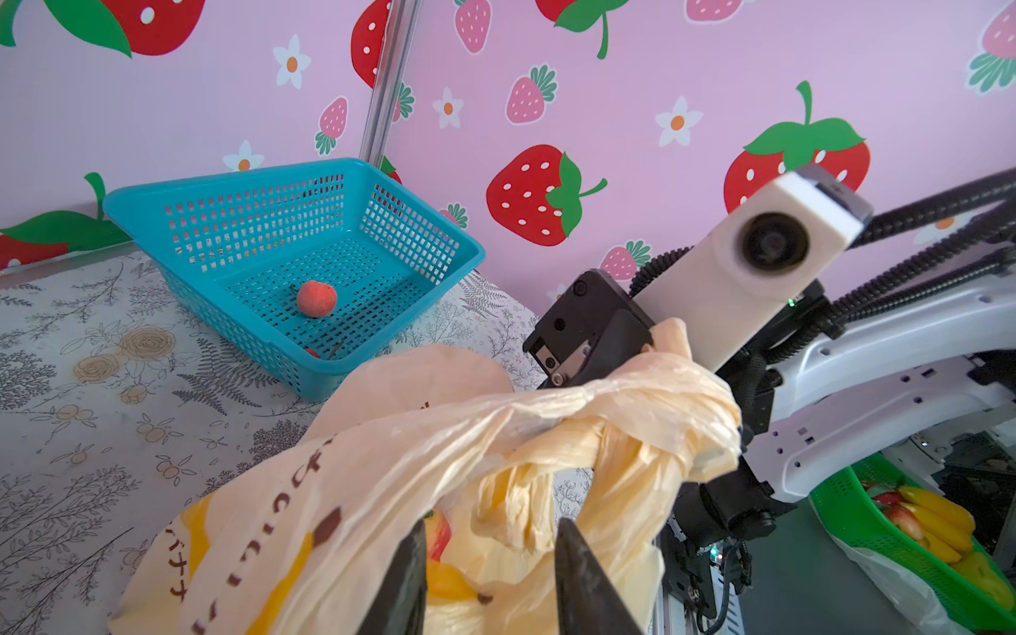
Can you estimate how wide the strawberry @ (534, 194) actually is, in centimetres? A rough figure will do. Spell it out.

Seventeen centimetres.

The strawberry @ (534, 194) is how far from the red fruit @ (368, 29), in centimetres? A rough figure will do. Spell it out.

Thirty-seven centimetres.

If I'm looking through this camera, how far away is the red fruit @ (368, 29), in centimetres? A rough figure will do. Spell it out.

Fifty-nine centimetres.

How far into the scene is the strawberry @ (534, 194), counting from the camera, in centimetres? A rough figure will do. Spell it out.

Sixty-eight centimetres.

